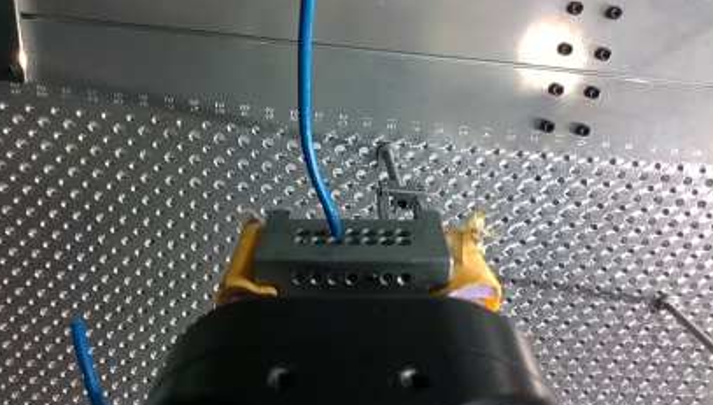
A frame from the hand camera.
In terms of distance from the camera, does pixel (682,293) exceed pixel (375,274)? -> Yes
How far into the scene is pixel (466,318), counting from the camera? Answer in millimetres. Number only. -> 85
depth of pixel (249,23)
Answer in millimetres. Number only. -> 401
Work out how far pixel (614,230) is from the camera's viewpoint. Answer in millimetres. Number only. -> 474
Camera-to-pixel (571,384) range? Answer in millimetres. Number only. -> 532
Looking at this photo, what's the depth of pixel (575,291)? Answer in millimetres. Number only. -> 493
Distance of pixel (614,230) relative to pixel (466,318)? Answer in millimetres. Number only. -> 444
